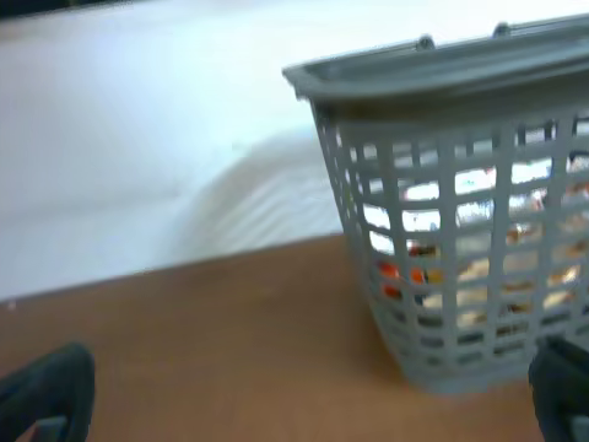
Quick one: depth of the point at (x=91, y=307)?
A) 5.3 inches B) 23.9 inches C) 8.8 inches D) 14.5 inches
B
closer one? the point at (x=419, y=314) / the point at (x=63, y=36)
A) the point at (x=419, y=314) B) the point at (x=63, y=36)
A
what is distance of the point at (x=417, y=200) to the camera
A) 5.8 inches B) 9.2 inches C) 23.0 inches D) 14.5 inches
B
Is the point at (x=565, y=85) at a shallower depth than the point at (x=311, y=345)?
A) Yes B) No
A
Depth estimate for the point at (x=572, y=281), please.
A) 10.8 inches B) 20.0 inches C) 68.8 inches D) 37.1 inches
A
